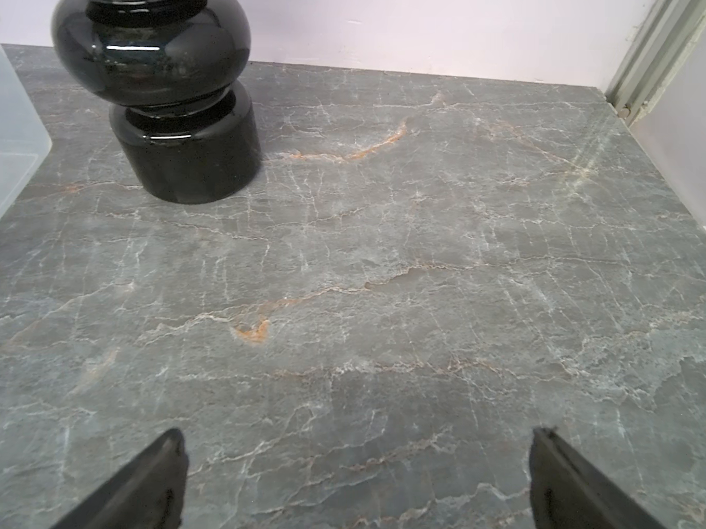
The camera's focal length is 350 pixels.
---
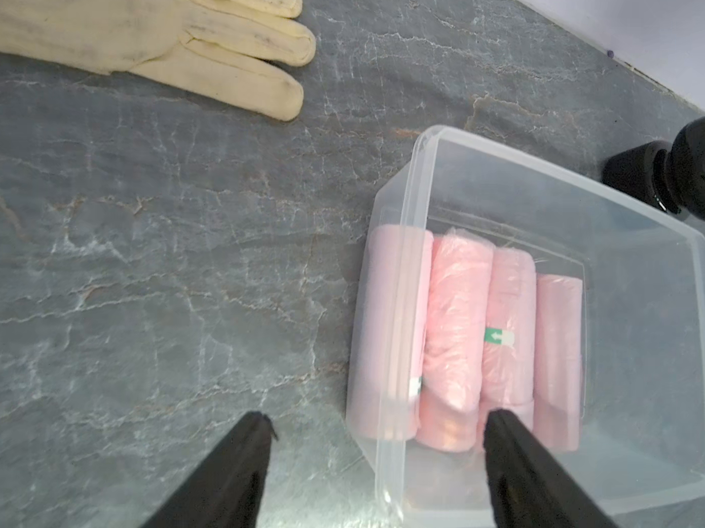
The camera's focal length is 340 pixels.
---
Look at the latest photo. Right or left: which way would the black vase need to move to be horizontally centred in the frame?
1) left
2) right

1) left

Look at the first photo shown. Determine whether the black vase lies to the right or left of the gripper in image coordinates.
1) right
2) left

2) left

